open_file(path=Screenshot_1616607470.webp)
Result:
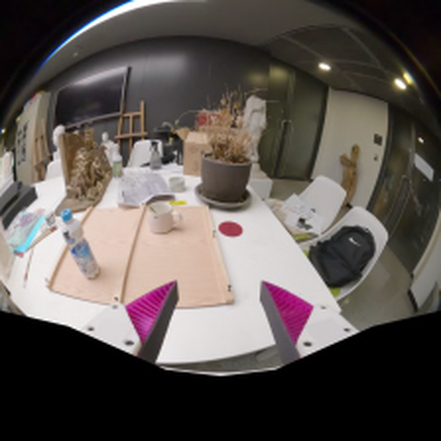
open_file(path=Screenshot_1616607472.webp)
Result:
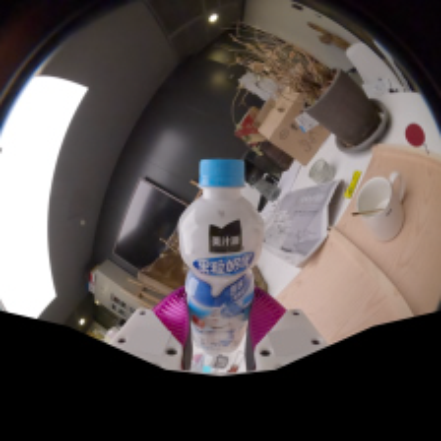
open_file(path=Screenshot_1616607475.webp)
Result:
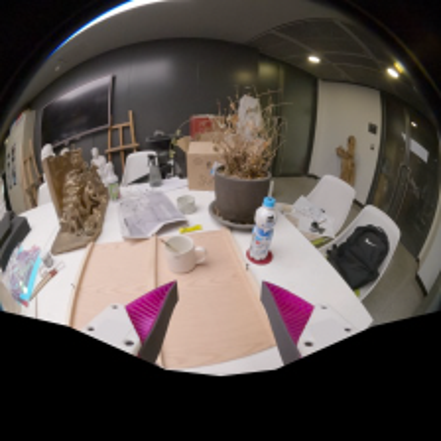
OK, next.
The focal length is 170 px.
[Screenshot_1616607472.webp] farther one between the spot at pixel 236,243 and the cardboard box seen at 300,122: cardboard box seen at 300,122
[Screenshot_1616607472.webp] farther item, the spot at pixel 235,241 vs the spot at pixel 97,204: spot at pixel 97,204
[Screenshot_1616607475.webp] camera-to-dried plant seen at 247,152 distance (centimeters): 59.7
